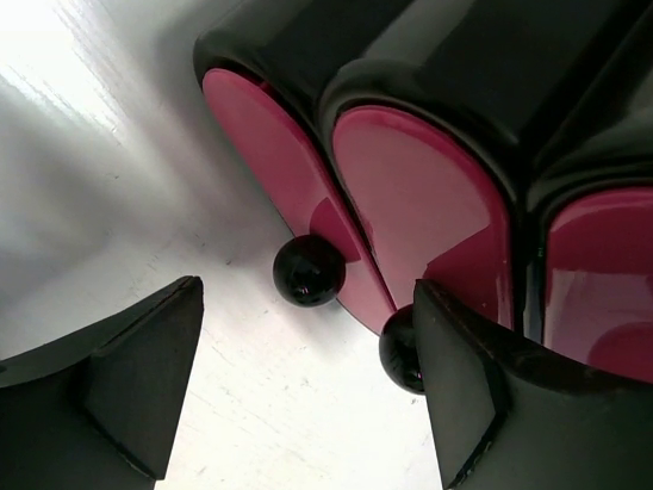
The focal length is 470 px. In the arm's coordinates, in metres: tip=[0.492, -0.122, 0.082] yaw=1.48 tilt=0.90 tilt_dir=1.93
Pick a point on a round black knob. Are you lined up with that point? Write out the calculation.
Round black knob: pixel (309, 266)
Where the gripper would land, going straight down: (189, 223)
Gap right in the image ≈ 0.023 m
Gap up in the image ≈ -0.013 m
Image right, in the arm's axes = (cos(yaw), sin(yaw)) = (cos(1.48), sin(1.48)) = (0.091, 0.996)
Image up, in the arm's axes = (-sin(yaw), cos(yaw)) = (-0.996, 0.091)
Move = gap right * image right + gap up * image up = 0.023 * (0.091, 0.996) + (-0.013) * (-0.996, 0.091) = (0.015, 0.022) m
Goal = tip + move = (0.492, -0.122) + (0.015, 0.022) = (0.507, -0.100) m
Length of the move = sqrt(0.015^2 + 0.022^2) = 0.027 m
Lined up (within 0.02 m)? 0.027 >= 0.02, so no
